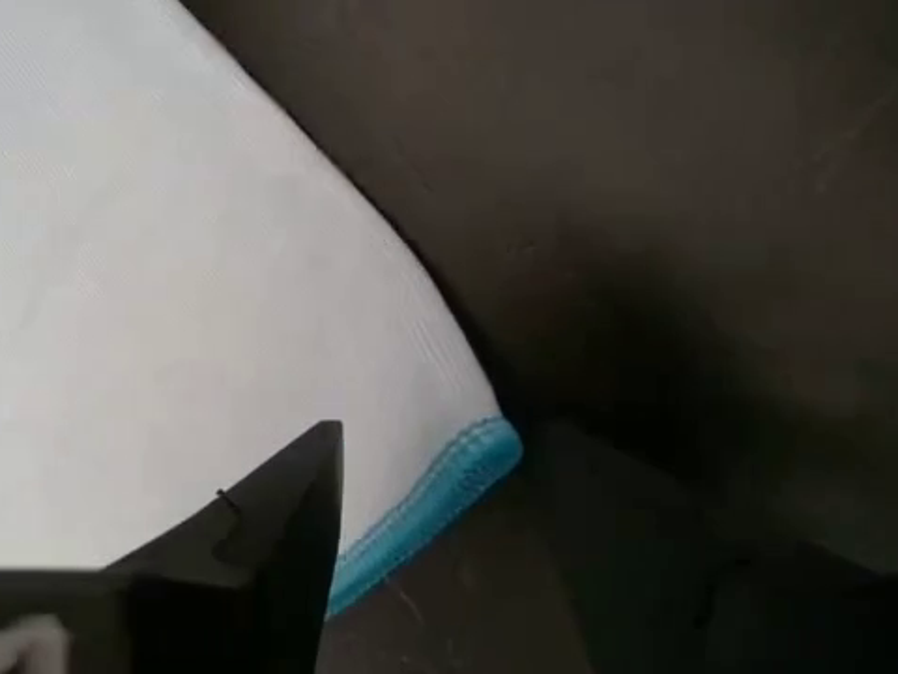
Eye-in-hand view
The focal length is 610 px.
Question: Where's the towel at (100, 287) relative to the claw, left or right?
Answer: left

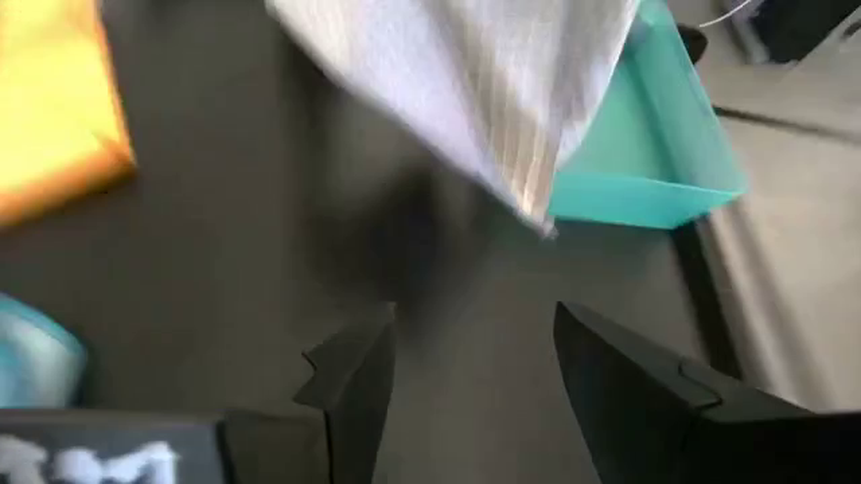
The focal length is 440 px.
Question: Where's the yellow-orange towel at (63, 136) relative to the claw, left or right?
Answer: left

